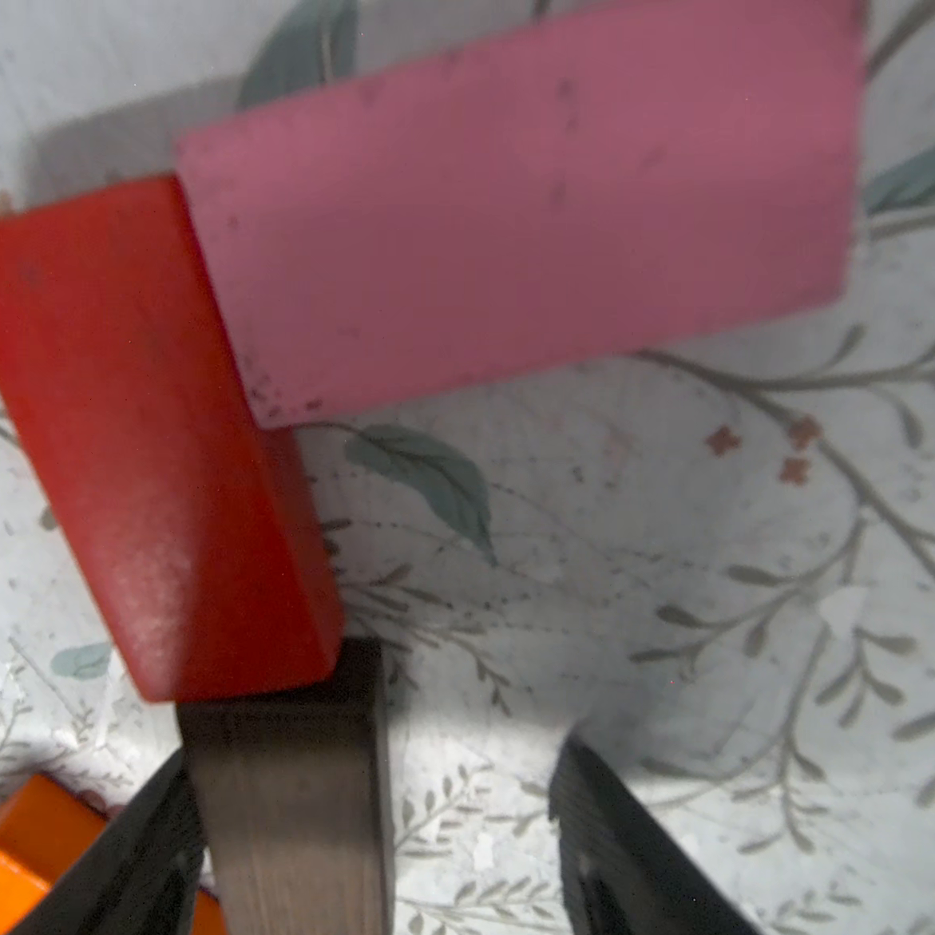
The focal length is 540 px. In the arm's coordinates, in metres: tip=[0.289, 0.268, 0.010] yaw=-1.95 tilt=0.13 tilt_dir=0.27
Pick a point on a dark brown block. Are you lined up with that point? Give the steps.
Dark brown block: pixel (302, 821)
Where the gripper would land: (394, 777)
Error right in the image ~ -0.013 m
Error up in the image ~ 0.005 m (measured parallel to the ground, though from here the point appears below the landing spot)
Image right, in the arm's axes = (cos(yaw), sin(yaw)) = (cos(-1.95), sin(-1.95)) = (-0.370, -0.929)
Image up, in the arm's axes = (-sin(yaw), cos(yaw)) = (0.929, -0.370)
Move = error right * image right + error up * image up = -0.013 * (-0.370, -0.929) + 0.005 * (0.929, -0.370) = (0.009, 0.010) m
New position = tip + move = (0.289, 0.268) + (0.009, 0.010) = (0.298, 0.278) m
Distance to move = sqrt(0.009**2 + 0.010**2) = 0.013 m
Lined up (within 0.02 m)? 0.013 < 0.02, so yes
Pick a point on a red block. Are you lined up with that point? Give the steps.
Red block: pixel (144, 440)
Where the gripper would land: (394, 777)
Error right in the image ~ -0.029 m
Error up in the image ~ 0.061 m
Image right, in the arm's axes = (cos(yaw), sin(yaw)) = (cos(-1.95), sin(-1.95)) = (-0.370, -0.929)
Image up, in the arm's axes = (-sin(yaw), cos(yaw)) = (0.929, -0.370)
Move = error right * image right + error up * image up = -0.029 * (-0.370, -0.929) + 0.061 * (0.929, -0.370) = (0.067, 0.004) m
New position = tip + move = (0.289, 0.268) + (0.067, 0.004) = (0.356, 0.272) m
Distance to move = sqrt(0.067**2 + 0.004**2) = 0.067 m
Lined up (within 0.02 m)? 0.067 >= 0.02, so no
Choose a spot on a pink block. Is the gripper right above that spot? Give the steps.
Pink block: pixel (525, 216)
Where the gripper would land: (394, 777)
Error right in the image ~ 0.013 m
Error up in the image ~ 0.084 m
Image right, in the arm's axes = (cos(yaw), sin(yaw)) = (cos(-1.95), sin(-1.95)) = (-0.370, -0.929)
Image up, in the arm's axes = (-sin(yaw), cos(yaw)) = (0.929, -0.370)
Move = error right * image right + error up * image up = 0.013 * (-0.370, -0.929) + 0.084 * (0.929, -0.370) = (0.073, -0.043) m
New position = tip + move = (0.289, 0.268) + (0.073, -0.043) = (0.362, 0.225) m
Distance to move = sqrt(0.073**2 + (-0.043)**2) = 0.085 m
Lined up (within 0.02 m)? 0.085 >= 0.02, so no
